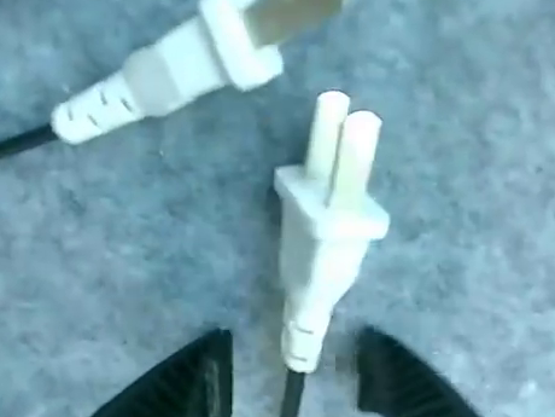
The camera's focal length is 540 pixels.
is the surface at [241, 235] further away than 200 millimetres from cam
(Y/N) N.
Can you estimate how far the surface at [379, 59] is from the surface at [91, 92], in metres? Roughly 0.048 metres.
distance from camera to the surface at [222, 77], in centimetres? Roughly 8.2 centimetres.
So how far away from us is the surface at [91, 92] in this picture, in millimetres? Roughly 91 millimetres.
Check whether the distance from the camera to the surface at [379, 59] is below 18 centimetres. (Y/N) Y.
